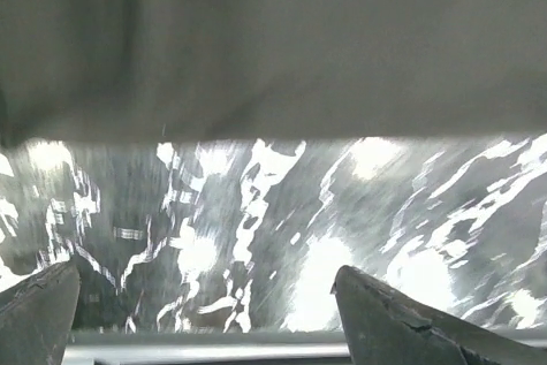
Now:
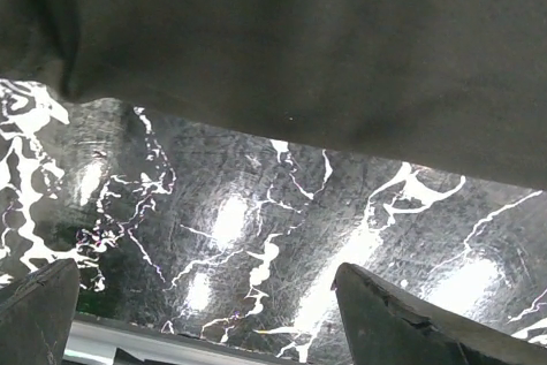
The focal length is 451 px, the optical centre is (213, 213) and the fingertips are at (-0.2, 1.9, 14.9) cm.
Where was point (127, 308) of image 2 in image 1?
[92, 315]
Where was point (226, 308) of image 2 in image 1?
[170, 295]
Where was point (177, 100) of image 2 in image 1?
[84, 131]
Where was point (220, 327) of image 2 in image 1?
[171, 315]
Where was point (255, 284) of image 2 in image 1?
[186, 271]
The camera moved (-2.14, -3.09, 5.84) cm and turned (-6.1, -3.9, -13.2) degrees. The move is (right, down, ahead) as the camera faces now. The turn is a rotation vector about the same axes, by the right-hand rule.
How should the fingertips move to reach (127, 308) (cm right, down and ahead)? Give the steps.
Same point in image 1: (92, 315)
Lens distortion: small
With the camera's turn undone = (92, 315) rotated by (6.1, 3.9, 13.2) degrees = (112, 239)
Shift in y = 239 - 308 = -69 px
Pixels from centre = 239 - 213 = 26 px
Depth = (focal length * move down - pixels from centre * move ahead) / shift = (451 * (-3.09) - 26 * 5.84) / (-69) = (-1393.59 - 151.84) / (-69) = -1545.43 / (-69) = 22.4 cm
Right of the camera = (x - centre x) * depth / focal length = (127 - 213) * 22.4 / 451 = -4.3 cm
Down from the camera = (y - centre y) * depth / focal length = (308 - 213) * 22.4 / 451 = 4.7 cm
Offset = (right, down, depth) - fingertips = (-4.3, 4.7, 22.4) - (-0.2, 1.9, 14.9) = (-4.1, 2.8, 7.5) cm
Between the fingers? no
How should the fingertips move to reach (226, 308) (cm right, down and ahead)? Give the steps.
Same point in image 1: (170, 295)
Lens distortion: small
With the camera's turn undone = (170, 295) rotated by (6.1, 3.9, 13.2) degrees = (189, 238)
Shift in y = 238 - 308 = -70 px
Pixels from centre = 238 - 213 = 25 px
Depth = (focal length * move down - pixels from centre * move ahead) / shift = (451 * (-3.09) - 25 * 5.84) / (-70) = (-1393.59 - 146) / (-70) = -1539.59 / (-70) = 22.0 cm
Right of the camera = (x - centre x) * depth / focal length = (226 - 213) * 22.0 / 451 = 0.6 cm
Down from the camera = (y - centre y) * depth / focal length = (308 - 213) * 22.0 / 451 = 4.6 cm
Offset = (right, down, depth) - fingertips = (0.6, 4.6, 22.0) - (-0.2, 1.9, 14.9) = (0.8, 2.7, 7.1) cm
Between the fingers? no
